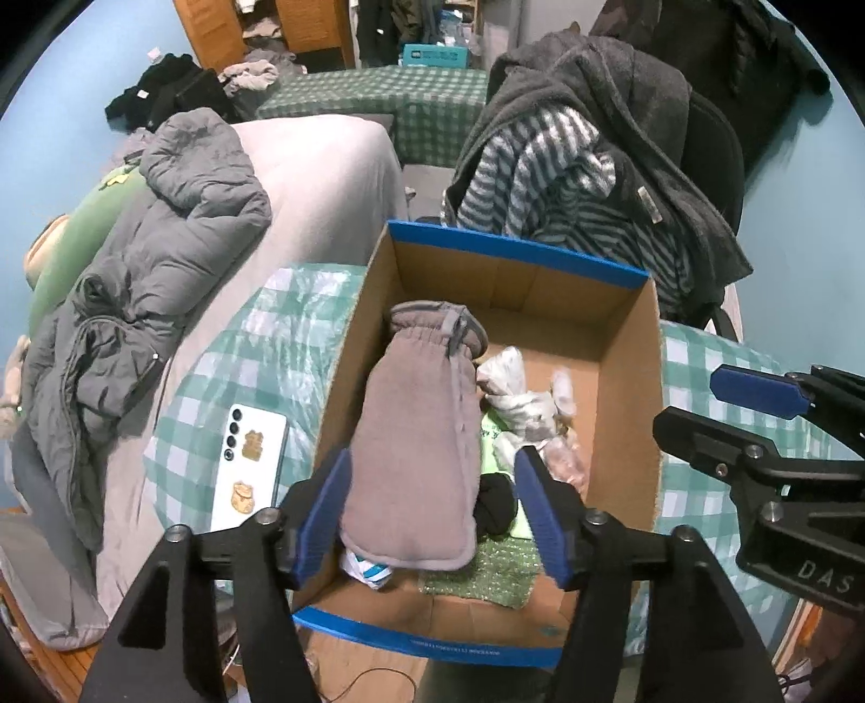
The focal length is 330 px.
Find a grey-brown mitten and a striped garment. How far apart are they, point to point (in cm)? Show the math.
Grey-brown mitten: pixel (416, 432), depth ≈ 23.8 cm
Striped garment: pixel (568, 183), depth ≈ 34.8 cm
Gap across the image ≈ 33.3 cm
Depth gap = 34.8 - 23.8 = 11.0 cm
Straight-line distance = √(gap across the image² + depth gap²) = √(33.3² + 11.0²) = 35.1 cm
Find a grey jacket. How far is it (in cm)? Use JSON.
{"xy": [161, 259], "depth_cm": 54.9}
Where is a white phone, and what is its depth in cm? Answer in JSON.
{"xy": [251, 464], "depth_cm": 29.1}
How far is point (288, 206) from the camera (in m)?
0.726
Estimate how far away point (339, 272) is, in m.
0.364
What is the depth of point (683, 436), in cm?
9.5
